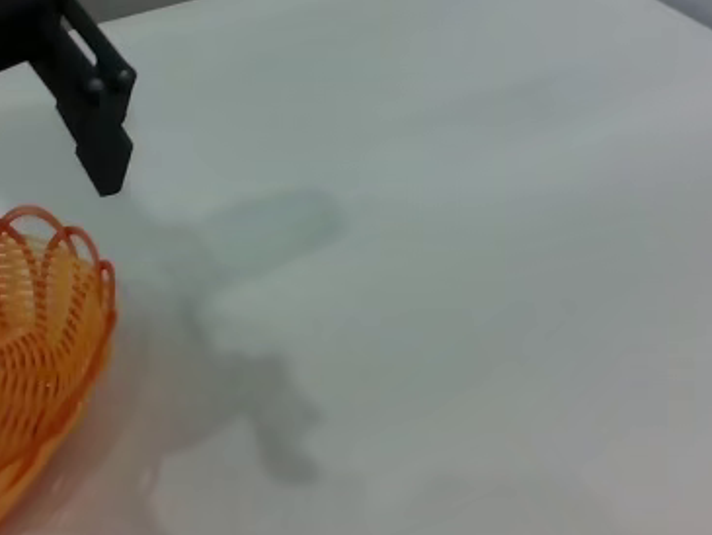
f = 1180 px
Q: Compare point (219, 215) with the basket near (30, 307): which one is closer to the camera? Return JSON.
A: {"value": "basket near (30, 307)"}
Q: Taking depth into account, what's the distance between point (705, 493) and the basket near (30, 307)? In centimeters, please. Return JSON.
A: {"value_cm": 25.7}
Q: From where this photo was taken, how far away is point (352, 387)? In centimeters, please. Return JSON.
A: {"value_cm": 45.9}
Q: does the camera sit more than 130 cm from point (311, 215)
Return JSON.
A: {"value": false}
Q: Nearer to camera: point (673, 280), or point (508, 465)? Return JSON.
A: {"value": "point (508, 465)"}
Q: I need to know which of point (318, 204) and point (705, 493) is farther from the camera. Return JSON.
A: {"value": "point (318, 204)"}
